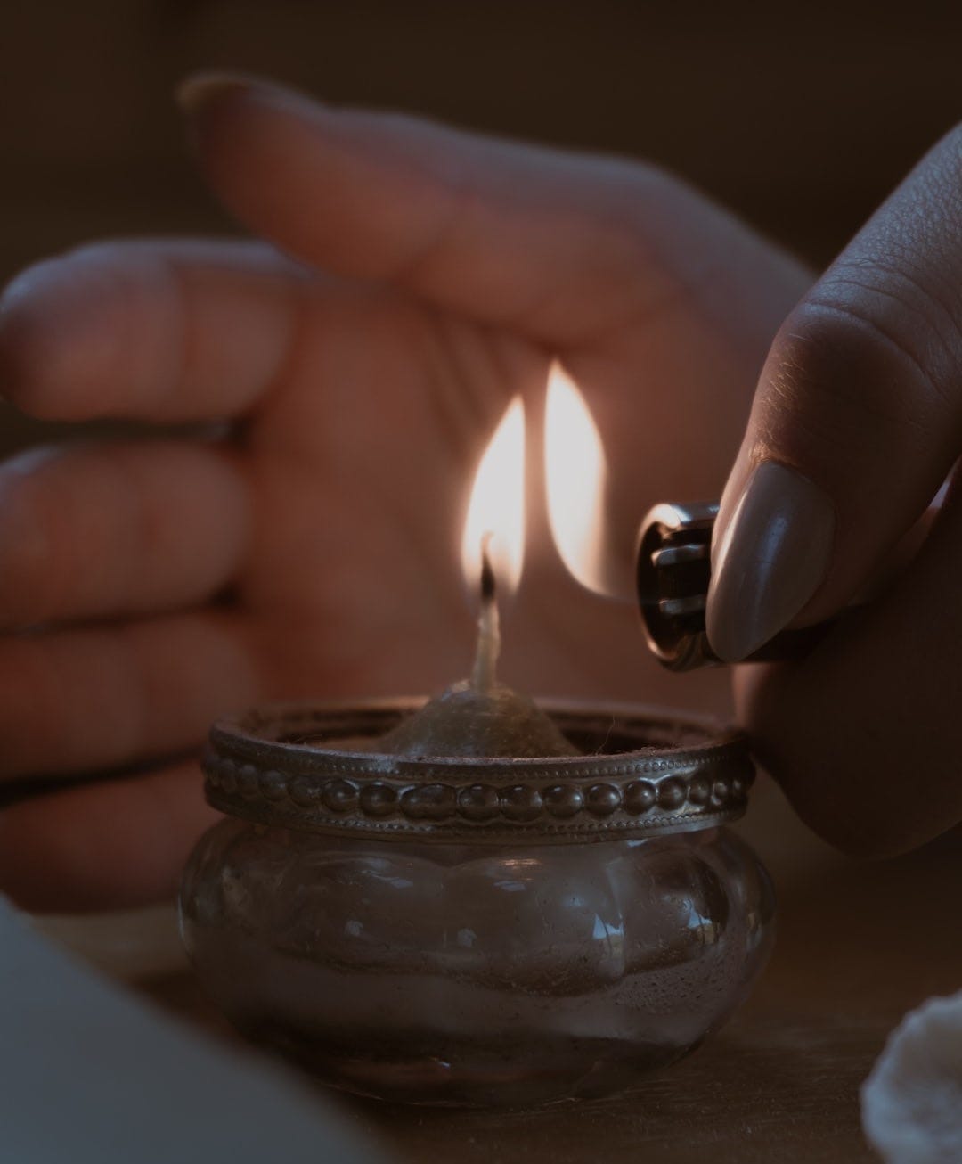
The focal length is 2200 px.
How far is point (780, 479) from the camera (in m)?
0.26
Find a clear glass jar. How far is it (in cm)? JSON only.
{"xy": [474, 950], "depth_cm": 23.0}
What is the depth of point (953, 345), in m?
0.26
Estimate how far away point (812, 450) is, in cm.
26.0
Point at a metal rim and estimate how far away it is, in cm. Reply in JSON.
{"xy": [478, 791], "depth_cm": 23.2}
